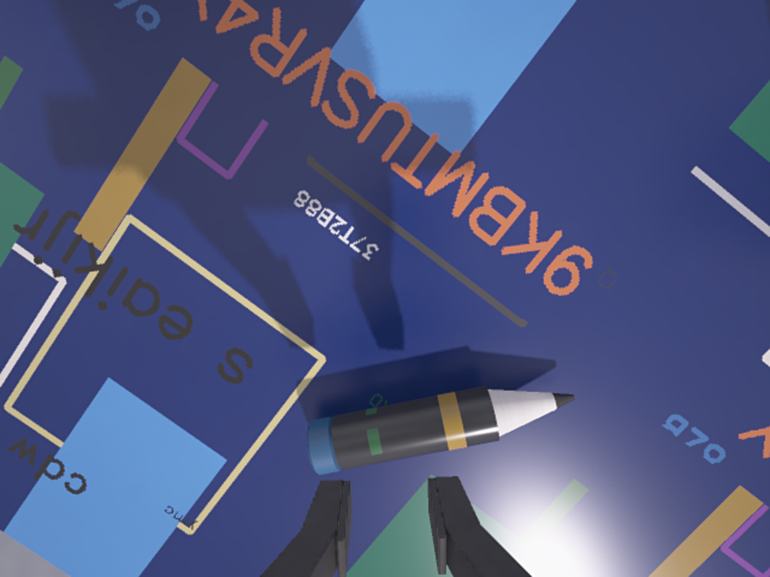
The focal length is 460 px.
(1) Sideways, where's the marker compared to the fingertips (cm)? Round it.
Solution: Right by 1 cm
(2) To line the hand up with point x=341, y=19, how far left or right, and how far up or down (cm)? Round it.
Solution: Left by 1 cm and up by 13 cm
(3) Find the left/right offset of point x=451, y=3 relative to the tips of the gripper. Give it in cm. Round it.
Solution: Right by 2 cm
